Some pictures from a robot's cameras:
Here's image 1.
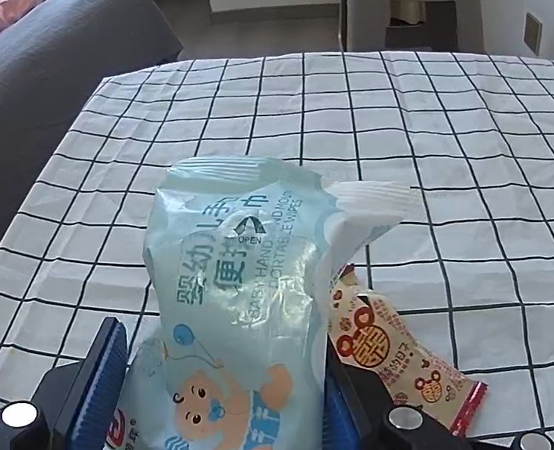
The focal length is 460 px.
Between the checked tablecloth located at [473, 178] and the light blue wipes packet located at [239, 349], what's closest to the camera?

the light blue wipes packet

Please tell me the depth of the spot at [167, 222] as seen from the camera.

Its depth is about 12.0 centimetres.

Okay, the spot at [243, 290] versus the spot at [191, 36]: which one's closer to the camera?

I'd say the spot at [243, 290].

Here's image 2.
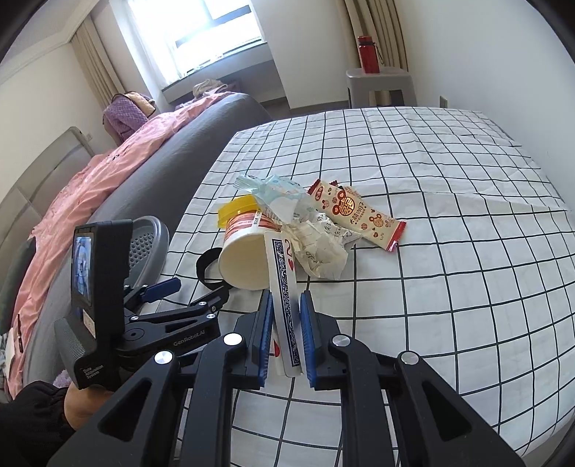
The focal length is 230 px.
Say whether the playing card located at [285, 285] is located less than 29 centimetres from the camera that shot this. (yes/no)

yes

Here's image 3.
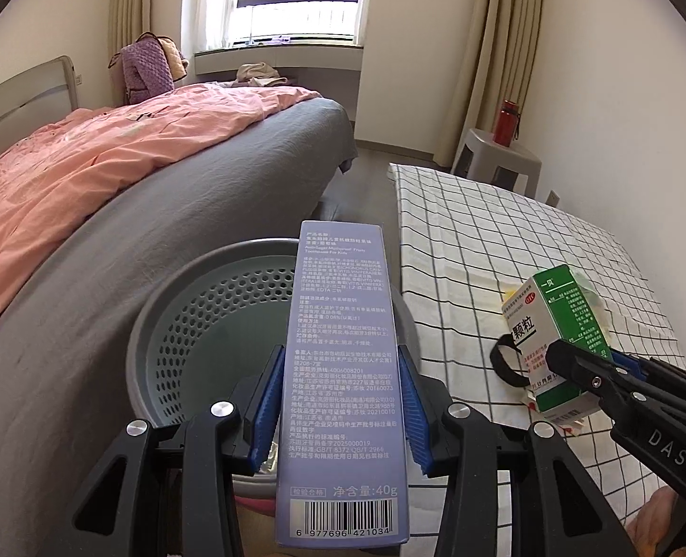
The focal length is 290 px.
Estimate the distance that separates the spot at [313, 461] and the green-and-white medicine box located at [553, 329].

Roughly 13.9 centimetres in a straight line.

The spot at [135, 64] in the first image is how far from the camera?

99.6 centimetres or so.

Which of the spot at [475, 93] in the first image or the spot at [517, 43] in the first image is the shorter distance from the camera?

The spot at [475, 93] in the first image, it seems.

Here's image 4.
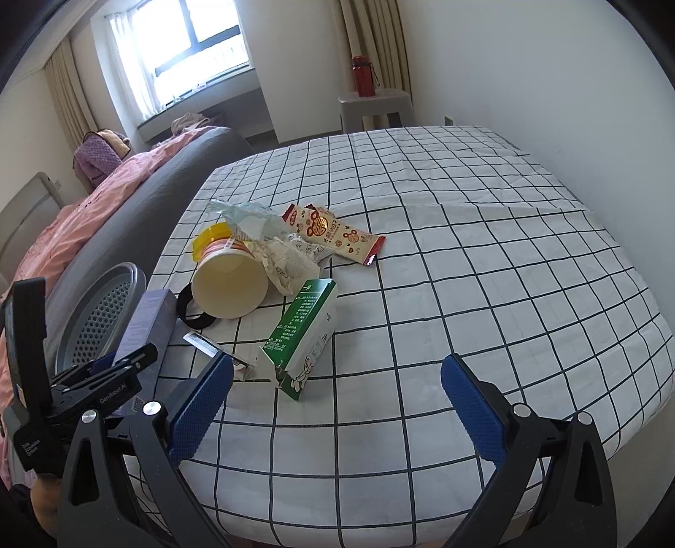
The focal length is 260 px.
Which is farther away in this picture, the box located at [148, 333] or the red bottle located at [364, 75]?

It's the red bottle.

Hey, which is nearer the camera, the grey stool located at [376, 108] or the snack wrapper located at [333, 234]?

The snack wrapper is closest.

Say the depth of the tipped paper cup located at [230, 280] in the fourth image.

Looks like 22.2 centimetres.

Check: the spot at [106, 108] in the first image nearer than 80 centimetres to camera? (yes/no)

yes

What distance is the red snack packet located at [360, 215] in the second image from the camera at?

23.2 centimetres, roughly.

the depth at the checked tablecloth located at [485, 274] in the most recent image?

Somewhere near 22.1 centimetres.

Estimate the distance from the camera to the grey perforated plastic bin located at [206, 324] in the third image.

32.6 centimetres, roughly.

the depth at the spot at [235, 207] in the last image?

21.5 centimetres, roughly.

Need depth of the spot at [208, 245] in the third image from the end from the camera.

The spot at [208, 245] in the third image from the end sits about 30.3 centimetres away.

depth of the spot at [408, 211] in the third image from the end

Looks like 24.1 centimetres.

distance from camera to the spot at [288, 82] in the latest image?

It's roughly 145.1 centimetres from the lens.

